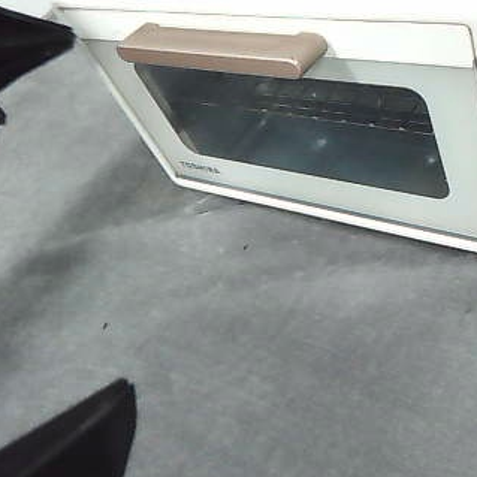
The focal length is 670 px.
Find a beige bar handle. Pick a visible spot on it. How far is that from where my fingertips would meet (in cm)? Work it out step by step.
Where the fingertips would meet: pixel (344, 399), depth ≈ 12.3 cm
Beige bar handle: pixel (245, 53), depth ≈ 35.4 cm
Forward = object depth - fingertip depth = 35.4 - 12.3 = 23.1 cm
Right of the fingertips ≈ -5.0 cm
Down from the fingertips ≈ -12.6 cm
Distance = √(forward² + right² + down²) = √(23.1² + (-5.0)² + (-12.6)²) = 26.8 cm
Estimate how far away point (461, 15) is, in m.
0.296
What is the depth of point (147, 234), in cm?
58.1
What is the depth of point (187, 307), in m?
0.513
